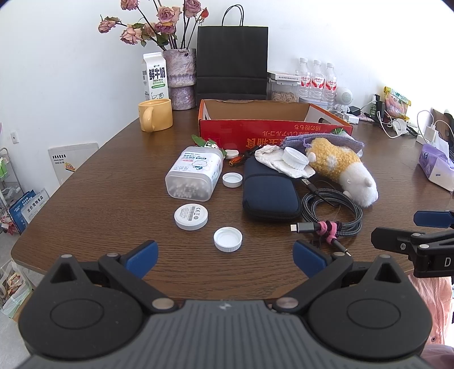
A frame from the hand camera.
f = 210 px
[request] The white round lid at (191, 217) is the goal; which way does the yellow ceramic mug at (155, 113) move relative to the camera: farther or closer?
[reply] Closer.
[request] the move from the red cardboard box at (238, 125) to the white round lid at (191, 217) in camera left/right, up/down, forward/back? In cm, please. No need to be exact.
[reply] Left: 6 cm, down: 15 cm and back: 13 cm.
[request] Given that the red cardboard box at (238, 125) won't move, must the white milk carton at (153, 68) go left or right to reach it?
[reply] Right.
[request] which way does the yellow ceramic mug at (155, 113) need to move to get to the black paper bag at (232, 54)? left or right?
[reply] Right.
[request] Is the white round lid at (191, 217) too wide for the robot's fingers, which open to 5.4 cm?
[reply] No.
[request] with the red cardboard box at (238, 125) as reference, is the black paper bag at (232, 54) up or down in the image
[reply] Up.
